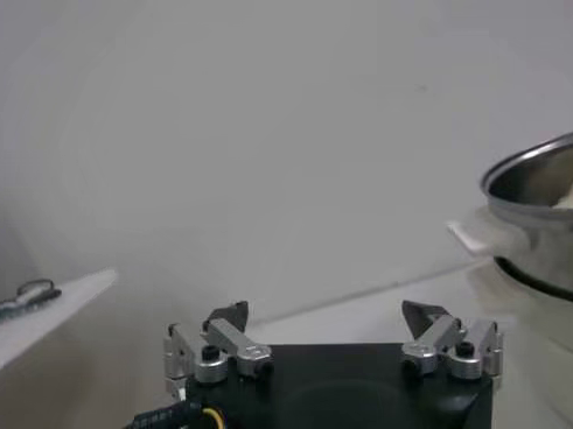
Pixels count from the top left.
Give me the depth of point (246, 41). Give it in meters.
Point (246, 41) sits about 0.62 meters away.
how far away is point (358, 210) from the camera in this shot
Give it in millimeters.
I'd estimate 673 millimeters.
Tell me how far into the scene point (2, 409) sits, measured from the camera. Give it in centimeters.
85 centimeters.
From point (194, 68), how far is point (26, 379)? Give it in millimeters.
Roughly 739 millimeters in a straight line.
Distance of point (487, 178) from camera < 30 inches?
yes
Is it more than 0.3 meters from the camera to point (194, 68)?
yes
